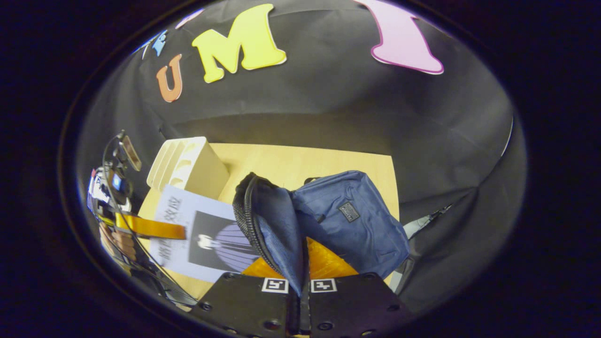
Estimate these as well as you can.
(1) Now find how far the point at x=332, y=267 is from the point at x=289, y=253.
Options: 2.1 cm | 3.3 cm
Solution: 3.3 cm
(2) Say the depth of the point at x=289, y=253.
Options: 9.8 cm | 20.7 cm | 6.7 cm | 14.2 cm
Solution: 9.8 cm
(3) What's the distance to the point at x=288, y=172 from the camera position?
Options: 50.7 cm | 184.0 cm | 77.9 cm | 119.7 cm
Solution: 50.7 cm
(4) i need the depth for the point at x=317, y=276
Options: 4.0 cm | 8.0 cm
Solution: 8.0 cm
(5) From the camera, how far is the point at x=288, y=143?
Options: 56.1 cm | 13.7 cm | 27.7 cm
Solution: 56.1 cm
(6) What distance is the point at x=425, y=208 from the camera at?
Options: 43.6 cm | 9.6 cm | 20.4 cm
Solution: 43.6 cm
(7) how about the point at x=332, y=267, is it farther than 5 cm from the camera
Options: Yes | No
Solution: Yes
